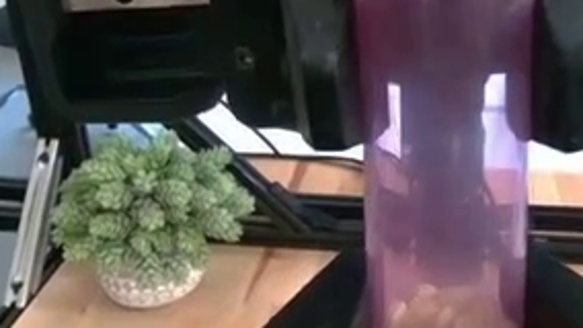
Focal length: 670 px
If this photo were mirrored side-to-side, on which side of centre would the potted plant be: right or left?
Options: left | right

right

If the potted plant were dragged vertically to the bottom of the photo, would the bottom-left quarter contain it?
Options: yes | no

yes

